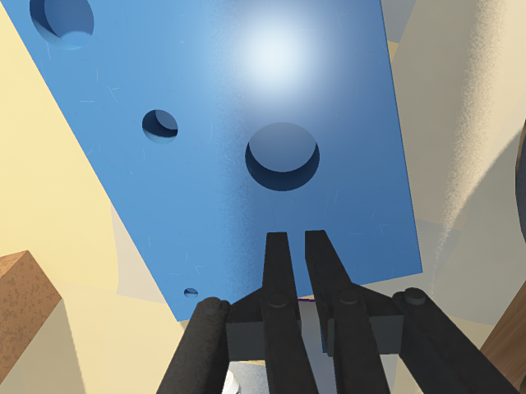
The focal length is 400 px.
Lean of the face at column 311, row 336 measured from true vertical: 0 degrees
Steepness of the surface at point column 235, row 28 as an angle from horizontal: 0 degrees
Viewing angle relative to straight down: 28 degrees
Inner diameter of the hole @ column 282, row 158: 3 centimeters
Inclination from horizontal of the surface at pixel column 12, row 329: 90 degrees
